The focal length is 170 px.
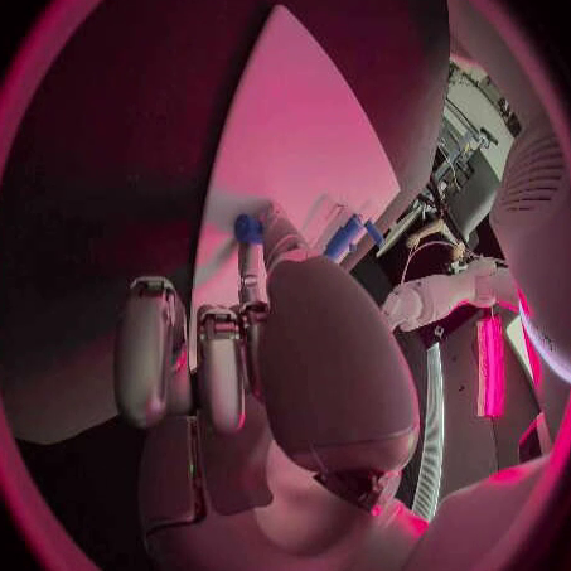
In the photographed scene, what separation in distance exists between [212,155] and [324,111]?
68 millimetres

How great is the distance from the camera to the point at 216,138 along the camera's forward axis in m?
0.064

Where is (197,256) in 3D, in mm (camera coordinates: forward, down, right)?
(105, -16, -59)

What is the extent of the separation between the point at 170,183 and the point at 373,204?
29.0cm

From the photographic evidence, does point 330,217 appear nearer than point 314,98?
No

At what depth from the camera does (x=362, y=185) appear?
181mm

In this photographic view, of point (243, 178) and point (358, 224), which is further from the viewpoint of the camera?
point (358, 224)

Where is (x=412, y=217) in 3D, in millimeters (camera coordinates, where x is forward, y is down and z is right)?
(1395, -555, 1290)

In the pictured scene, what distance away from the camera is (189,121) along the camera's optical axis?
0.051 meters

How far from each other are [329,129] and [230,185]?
7.2 cm

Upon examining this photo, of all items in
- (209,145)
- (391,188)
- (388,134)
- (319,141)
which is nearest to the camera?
(209,145)

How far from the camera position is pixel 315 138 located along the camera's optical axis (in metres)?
0.093

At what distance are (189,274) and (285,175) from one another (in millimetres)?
89

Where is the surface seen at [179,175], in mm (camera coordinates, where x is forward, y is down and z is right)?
(65, -42, -50)

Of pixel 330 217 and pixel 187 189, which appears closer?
pixel 187 189

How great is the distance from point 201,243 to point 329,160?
0.348 ft

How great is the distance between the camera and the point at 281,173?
0.099m

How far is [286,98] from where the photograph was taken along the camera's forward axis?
6.4 centimetres

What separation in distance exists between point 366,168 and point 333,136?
81 mm

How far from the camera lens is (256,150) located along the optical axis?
3.04 inches

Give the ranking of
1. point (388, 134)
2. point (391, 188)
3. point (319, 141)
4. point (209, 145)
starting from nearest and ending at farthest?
point (209, 145), point (319, 141), point (388, 134), point (391, 188)

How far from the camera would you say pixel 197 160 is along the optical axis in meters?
0.066

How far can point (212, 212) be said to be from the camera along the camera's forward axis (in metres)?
0.088
